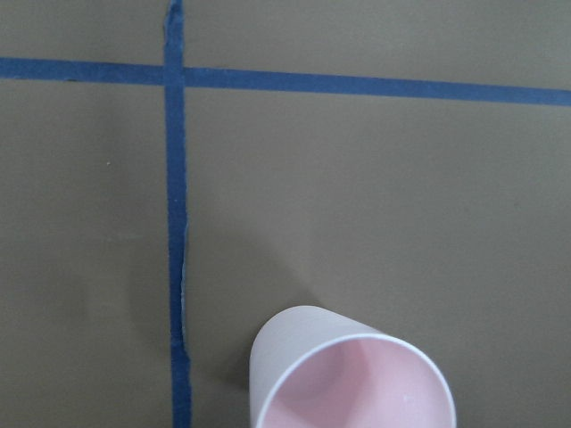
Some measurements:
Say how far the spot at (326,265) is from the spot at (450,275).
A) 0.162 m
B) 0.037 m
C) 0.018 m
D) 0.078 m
D)
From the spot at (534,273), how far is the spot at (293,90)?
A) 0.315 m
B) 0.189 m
B)
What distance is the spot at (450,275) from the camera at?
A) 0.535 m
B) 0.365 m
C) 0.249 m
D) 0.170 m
C)
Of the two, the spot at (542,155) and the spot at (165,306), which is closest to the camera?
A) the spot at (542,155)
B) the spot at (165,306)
B)
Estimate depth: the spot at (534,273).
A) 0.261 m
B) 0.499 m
A)
